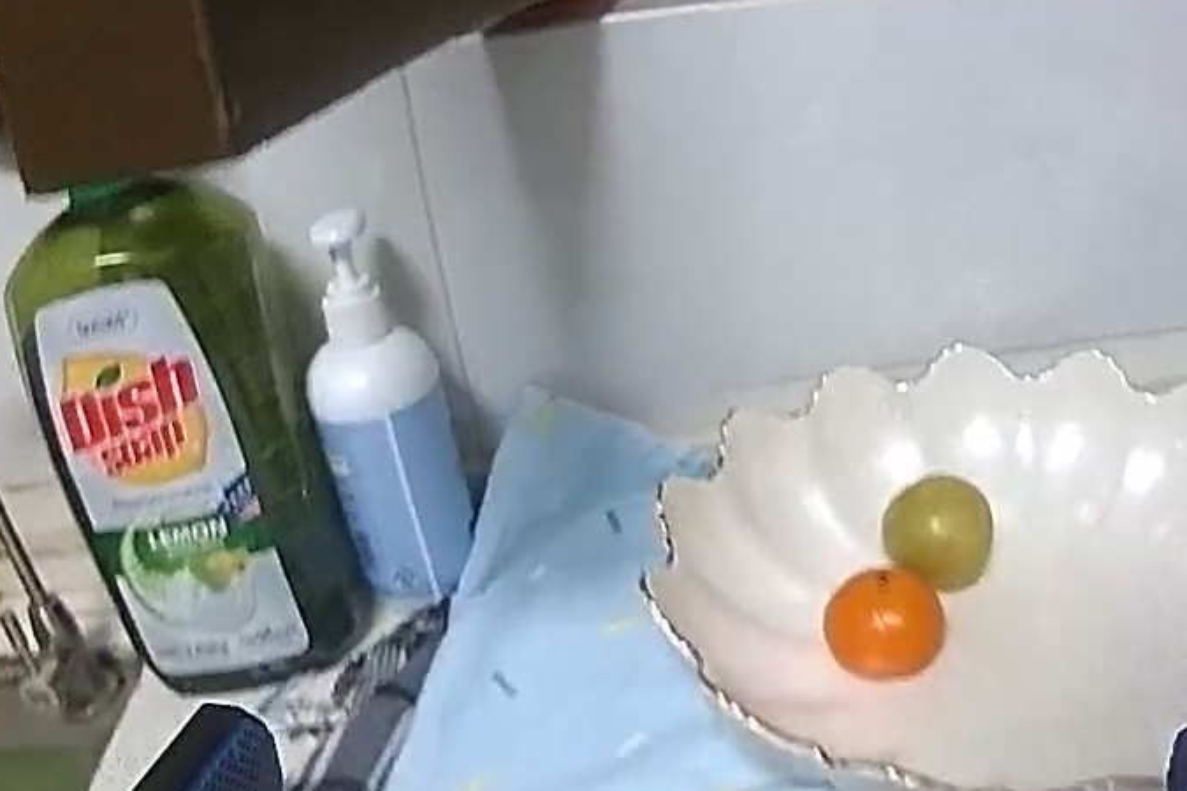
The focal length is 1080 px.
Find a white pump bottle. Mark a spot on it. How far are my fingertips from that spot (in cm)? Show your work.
Where the fingertips would meet: pixel (721, 687), depth ≈ 13.1 cm
White pump bottle: pixel (382, 424), depth ≈ 43.6 cm
Forward = object depth - fingertip depth = 43.6 - 13.1 = 30.5 cm
Right of the fingertips ≈ -14.2 cm
Down from the fingertips ≈ -2.7 cm
Straight-line distance = sqrt(forward^2 + right^2 + down^2) = sqrt(30.5^2 + (-14.2)^2 + (-2.7)^2) = 33.8 cm
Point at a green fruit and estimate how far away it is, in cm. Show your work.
Position in the image: (936, 535)
Edge pixels: (890, 501), (990, 557)
Apparent size = sqrt((990 - 890)^2 + (557 - 501)^2) = 115 px
Real size ≈ 4.8 cm
Depth = focal length * real size / apparent size = 1080 * 4.8 / 115 = 45.1 cm
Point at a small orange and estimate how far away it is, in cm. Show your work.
Position in the image: (885, 624)
Edge pixels: (822, 624), (946, 624)
Apparent size = 946 - 822 = 124 px
Real size ≈ 4.8 cm
Depth = focal length * real size / apparent size = 1080 * 4.8 / 124 = 41.8 cm
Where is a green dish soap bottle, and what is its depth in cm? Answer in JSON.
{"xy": [176, 443], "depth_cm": 38.5}
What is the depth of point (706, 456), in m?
0.517
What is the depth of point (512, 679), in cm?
44.0
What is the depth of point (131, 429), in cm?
37.8
